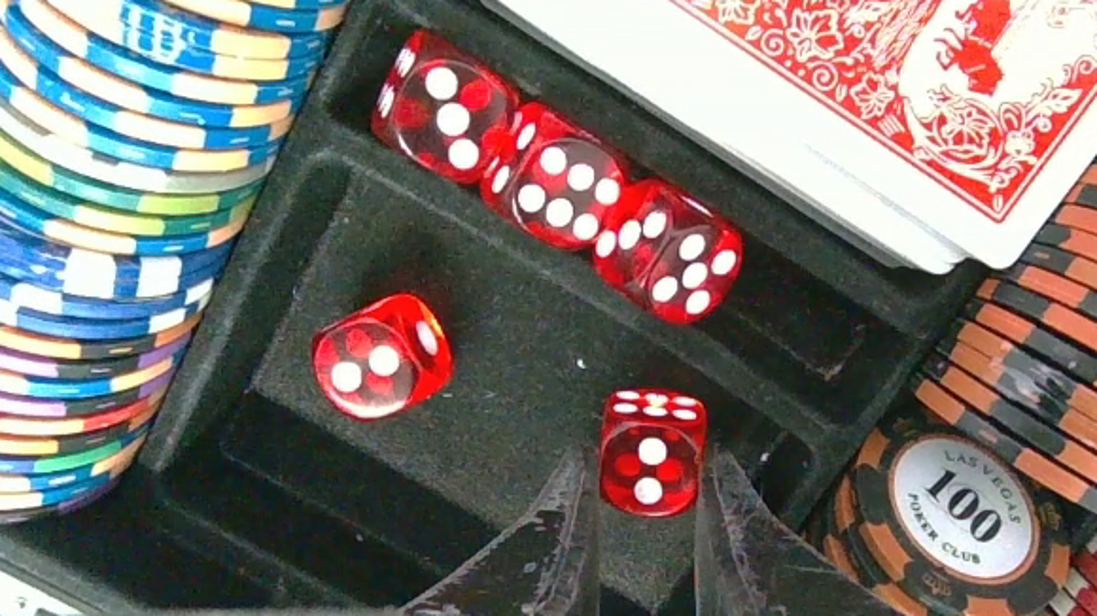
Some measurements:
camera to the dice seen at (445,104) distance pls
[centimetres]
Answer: About 12.2 cm from the camera.
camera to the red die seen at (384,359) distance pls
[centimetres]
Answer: About 13.5 cm from the camera.
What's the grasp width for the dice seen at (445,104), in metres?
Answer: I'd put it at 0.020 m.
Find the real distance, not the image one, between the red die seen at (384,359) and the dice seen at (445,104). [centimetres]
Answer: They're about 4.3 cm apart.
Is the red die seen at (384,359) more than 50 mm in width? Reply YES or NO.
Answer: NO
